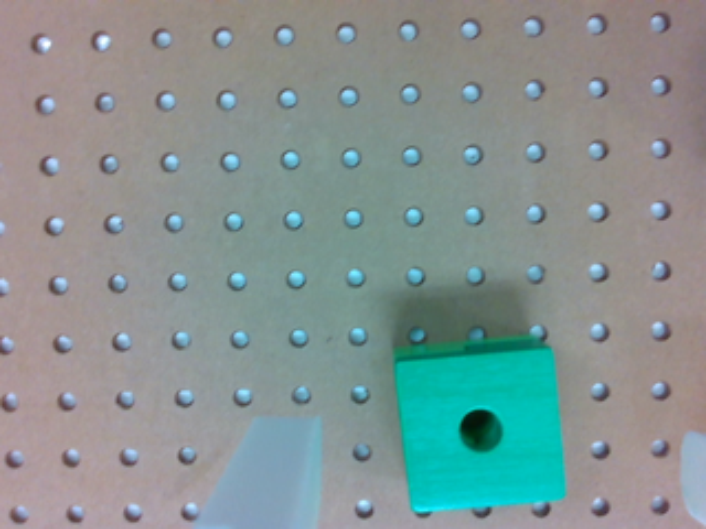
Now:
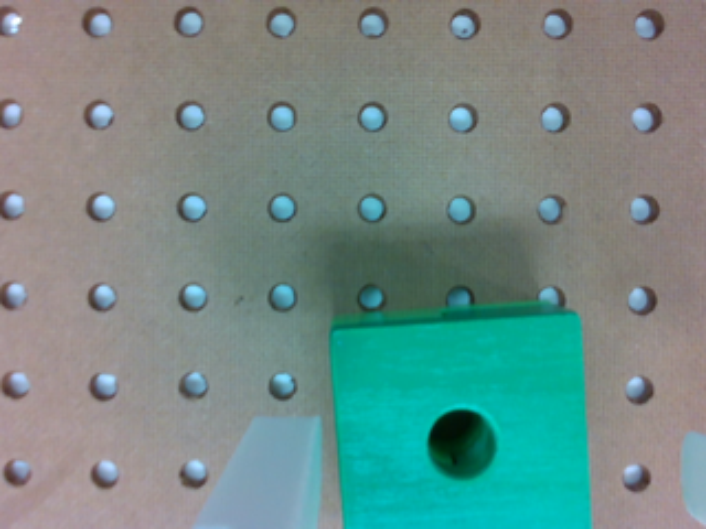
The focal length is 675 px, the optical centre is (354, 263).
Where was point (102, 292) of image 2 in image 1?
[239, 335]
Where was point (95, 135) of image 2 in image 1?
[232, 235]
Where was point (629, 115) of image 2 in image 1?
[586, 211]
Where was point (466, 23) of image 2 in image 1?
[475, 151]
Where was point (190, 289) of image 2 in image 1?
[296, 332]
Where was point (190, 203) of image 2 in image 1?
[294, 276]
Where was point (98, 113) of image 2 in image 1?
[232, 219]
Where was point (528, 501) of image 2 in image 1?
[523, 466]
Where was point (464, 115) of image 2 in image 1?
[474, 212]
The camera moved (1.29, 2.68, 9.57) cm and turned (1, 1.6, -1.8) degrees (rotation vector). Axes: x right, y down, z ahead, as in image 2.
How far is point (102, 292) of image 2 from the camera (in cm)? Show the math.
Same point in image 1: (239, 335)
Lens distortion: small
Without the rotation = (239, 335) rotated by (-1, -1.6, 1.8) degrees = (217, 343)
Disparity in x = 217 - 102 = 115 px
Pixels from centre = 217 - 354 = -137 px
Depth = (focal length * move right - pixels from centre * move ahead) / disparity = (675 * 1.29 - (-137) * 9.57) / 115 = (870.75 - (-1311.09)) / 115 = 2181.84 / 115 = 19.0 cm
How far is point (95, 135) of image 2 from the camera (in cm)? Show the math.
Same point in image 1: (232, 235)
Lens distortion: small
Without the rotation = (232, 235) rotated by (-1, -1.6, 1.8) degrees = (213, 243)
Disparity in x = 213 - 95 = 118 px
Pixels from centre = 213 - 354 = -141 px
Depth = (focal length * move right - pixels from centre * move ahead) / disparity = (675 * 1.29 - (-141) * 9.57) / 118 = (870.75 - (-1349.37)) / 118 = 2220.12 / 118 = 18.8 cm
